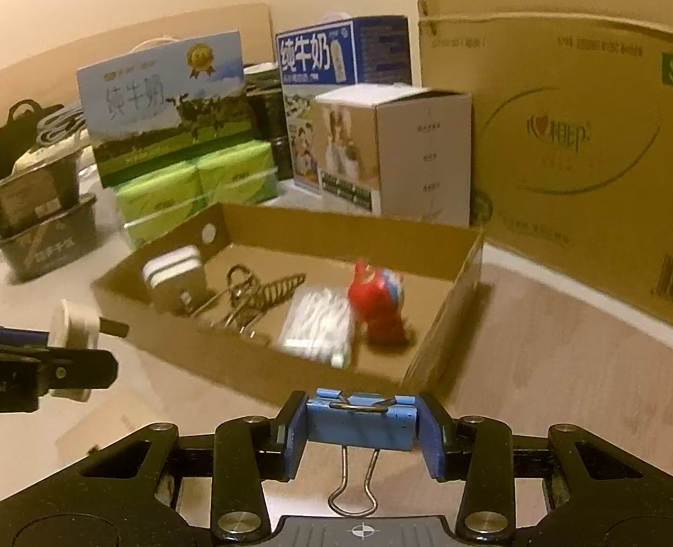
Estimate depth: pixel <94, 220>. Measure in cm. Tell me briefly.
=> 62.8 cm.
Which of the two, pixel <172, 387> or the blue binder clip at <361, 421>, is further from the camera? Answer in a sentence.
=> My answer is pixel <172, 387>.
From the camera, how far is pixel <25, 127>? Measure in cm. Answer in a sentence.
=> I'd say 116.0 cm.
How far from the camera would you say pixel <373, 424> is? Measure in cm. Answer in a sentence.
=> It's 11.4 cm away.
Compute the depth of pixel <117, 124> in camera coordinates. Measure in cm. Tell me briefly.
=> 55.4 cm, roughly.
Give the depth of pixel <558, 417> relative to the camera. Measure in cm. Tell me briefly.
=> Roughly 25.6 cm from the viewpoint.
